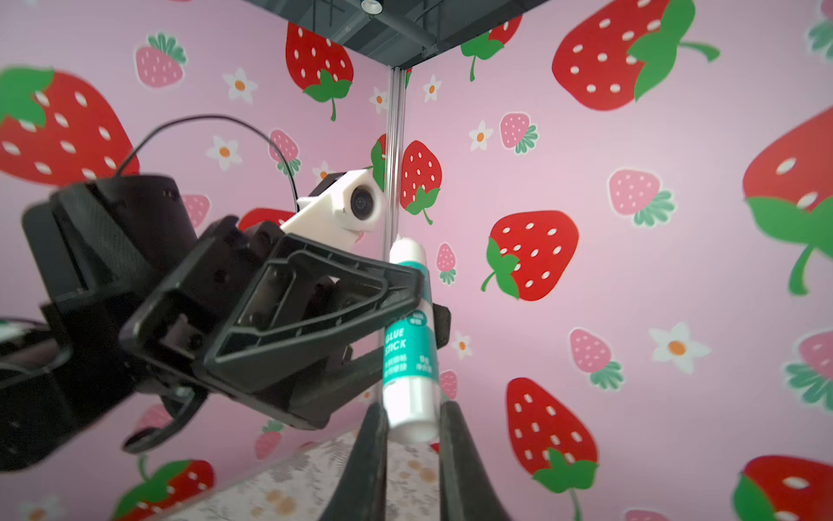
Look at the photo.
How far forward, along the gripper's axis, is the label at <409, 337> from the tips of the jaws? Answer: 1.8 centimetres
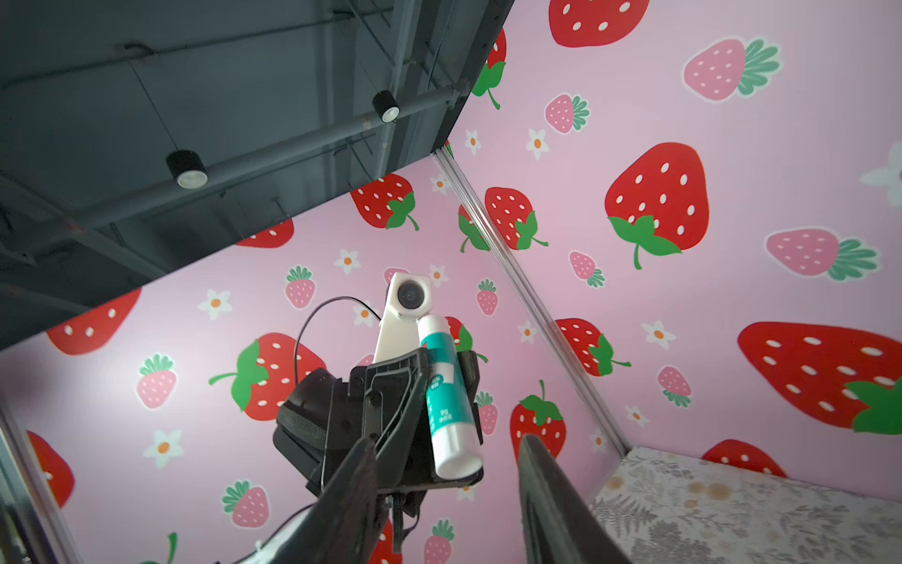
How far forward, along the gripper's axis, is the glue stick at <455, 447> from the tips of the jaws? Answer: 2.6 centimetres
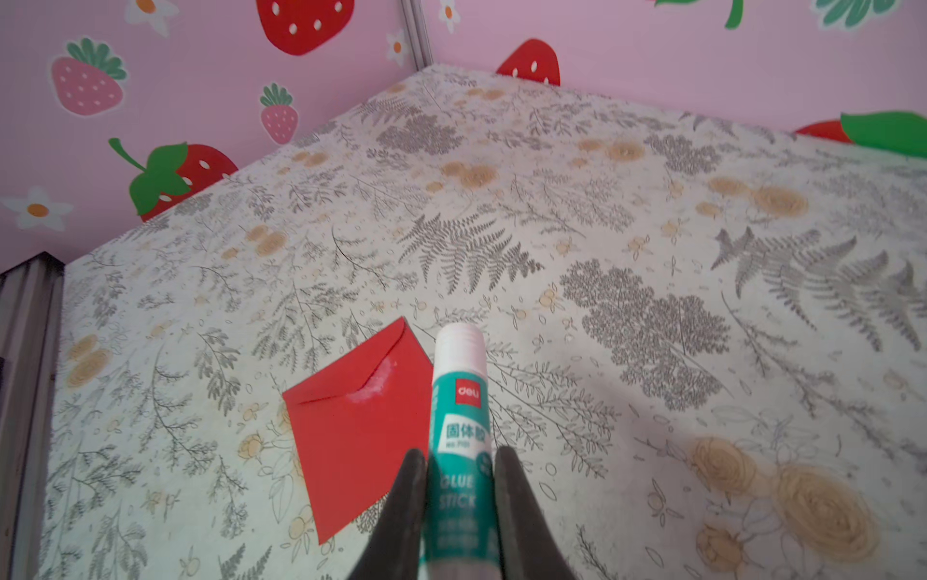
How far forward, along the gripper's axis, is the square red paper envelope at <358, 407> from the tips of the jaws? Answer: 11.8 centimetres
